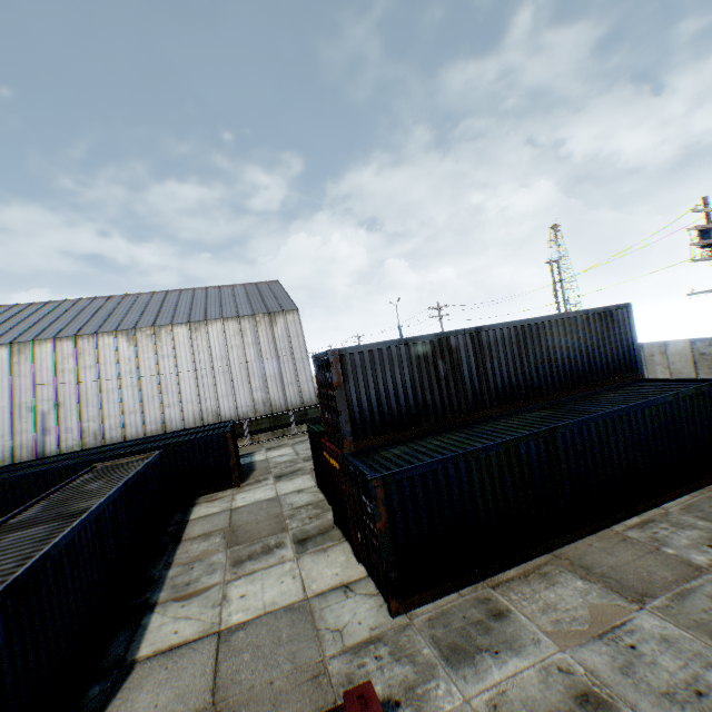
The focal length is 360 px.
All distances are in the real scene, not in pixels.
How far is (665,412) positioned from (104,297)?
48.2 m

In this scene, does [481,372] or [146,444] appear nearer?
[481,372]

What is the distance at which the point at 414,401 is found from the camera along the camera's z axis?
35.9 ft

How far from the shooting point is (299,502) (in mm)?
15109

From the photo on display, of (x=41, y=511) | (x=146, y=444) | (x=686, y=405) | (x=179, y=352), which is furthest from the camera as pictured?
(x=179, y=352)

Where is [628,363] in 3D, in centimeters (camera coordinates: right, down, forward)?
(1047, 28, 1370)

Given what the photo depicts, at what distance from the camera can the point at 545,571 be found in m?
8.28

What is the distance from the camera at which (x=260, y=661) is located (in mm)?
7078

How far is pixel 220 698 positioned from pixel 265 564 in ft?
13.9

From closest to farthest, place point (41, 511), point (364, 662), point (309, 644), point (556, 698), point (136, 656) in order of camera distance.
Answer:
point (556, 698) < point (364, 662) < point (309, 644) < point (136, 656) < point (41, 511)

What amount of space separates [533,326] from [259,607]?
464 inches

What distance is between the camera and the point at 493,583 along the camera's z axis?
817cm

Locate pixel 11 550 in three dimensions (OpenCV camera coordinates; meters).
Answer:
(-7.13, 4.02, 7.37)

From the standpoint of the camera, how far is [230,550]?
1191 centimetres

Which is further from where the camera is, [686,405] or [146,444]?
[146,444]

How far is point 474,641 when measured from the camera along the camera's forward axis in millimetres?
6699

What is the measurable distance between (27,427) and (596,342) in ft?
122

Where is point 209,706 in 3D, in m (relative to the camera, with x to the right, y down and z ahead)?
(-2.58, 6.18, 6.27)

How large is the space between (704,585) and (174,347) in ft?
111

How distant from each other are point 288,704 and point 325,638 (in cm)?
143

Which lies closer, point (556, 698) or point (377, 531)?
point (556, 698)

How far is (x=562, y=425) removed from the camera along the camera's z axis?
9.35 metres

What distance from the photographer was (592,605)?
706 centimetres
